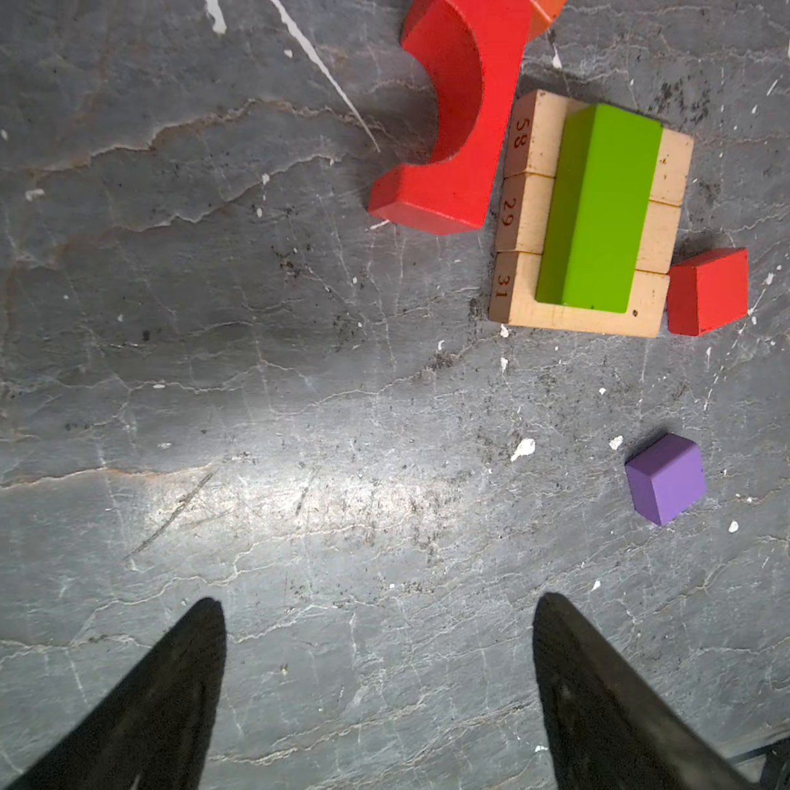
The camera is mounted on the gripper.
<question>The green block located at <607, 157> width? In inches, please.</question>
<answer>about 1.3 in</answer>
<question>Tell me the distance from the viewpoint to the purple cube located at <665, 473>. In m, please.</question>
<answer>about 0.204 m</answer>
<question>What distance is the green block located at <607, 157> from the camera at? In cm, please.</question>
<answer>about 14.5 cm</answer>
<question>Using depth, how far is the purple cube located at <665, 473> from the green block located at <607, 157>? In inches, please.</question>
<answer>about 5.4 in</answer>
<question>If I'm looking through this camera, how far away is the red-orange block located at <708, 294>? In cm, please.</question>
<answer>about 19.1 cm</answer>
